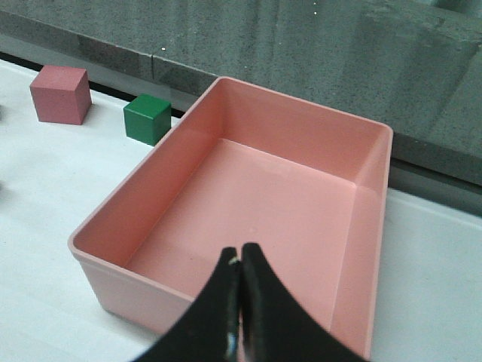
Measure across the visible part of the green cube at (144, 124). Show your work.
Actual span ≈ 6.6 cm
Edges: (139, 140), (154, 96)
Apparent span = sqrt((154 - 139)^2 + (140 - 96)^2) = 46 px
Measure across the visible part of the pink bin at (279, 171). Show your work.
Actual span ≈ 25.0 cm
Edges: (110, 195), (382, 227)
Apparent span = sqrt((382 - 110)^2 + (227 - 195)^2) = 274 px
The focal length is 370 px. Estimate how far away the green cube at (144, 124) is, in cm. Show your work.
Distance from the camera = focal length * actual span / apparent span = 370 * 6.6 / 46 = 53.1 cm
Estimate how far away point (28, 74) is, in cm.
62.5
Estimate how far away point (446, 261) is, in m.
0.45
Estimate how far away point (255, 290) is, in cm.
8.5
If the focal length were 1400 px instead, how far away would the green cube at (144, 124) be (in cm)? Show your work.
Distance from the camera = focal length * actual span / apparent span = 1400 * 6.6 / 46 = 200.9 cm
